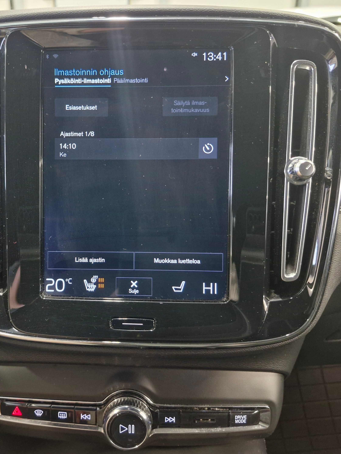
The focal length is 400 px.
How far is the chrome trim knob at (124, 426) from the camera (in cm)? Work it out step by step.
Opposite edges: (127, 396), (127, 449)
True span ~ 4.1 cm
Span in pixels = 449 - 396 = 53 px
Distance = focal length * true span / span in pixels = 400 * 4.1 / 53 = 30.9 cm
